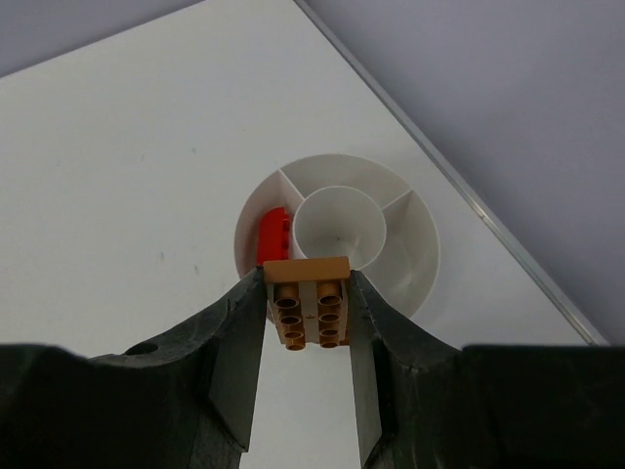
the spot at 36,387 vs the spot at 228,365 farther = the spot at 228,365
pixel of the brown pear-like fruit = not in frame
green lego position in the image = not found
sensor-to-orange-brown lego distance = 14.7 cm
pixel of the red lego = 272,234
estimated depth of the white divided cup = 31.1 cm
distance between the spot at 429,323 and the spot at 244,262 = 18.0 cm
